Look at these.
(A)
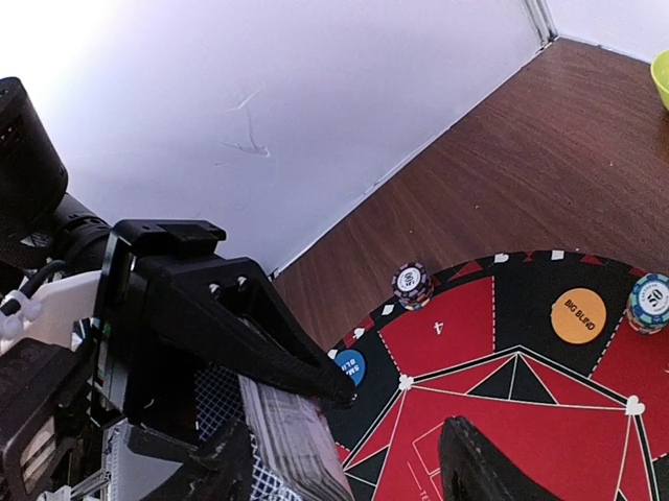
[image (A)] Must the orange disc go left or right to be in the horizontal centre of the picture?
left
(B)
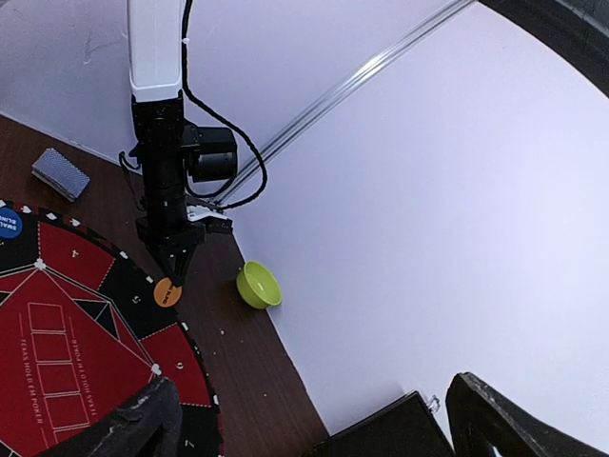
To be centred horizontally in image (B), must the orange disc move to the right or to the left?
right
